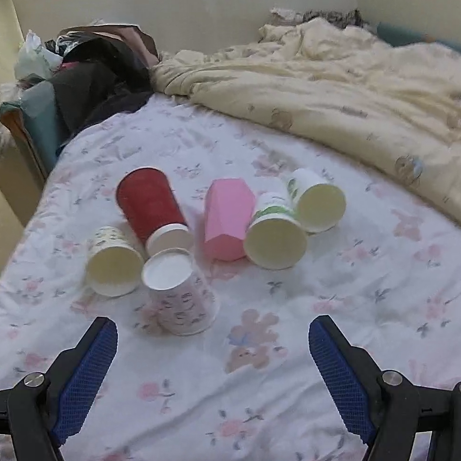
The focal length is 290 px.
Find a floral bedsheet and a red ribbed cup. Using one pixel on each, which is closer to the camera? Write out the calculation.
Floral bedsheet: at (217, 431), depth ≈ 20.7 cm
Red ribbed cup: at (147, 200), depth ≈ 37.7 cm
Comparison: 20.7 < 37.7
Closer to the camera: floral bedsheet
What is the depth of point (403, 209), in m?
0.357
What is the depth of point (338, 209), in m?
0.357
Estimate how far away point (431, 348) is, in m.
0.212
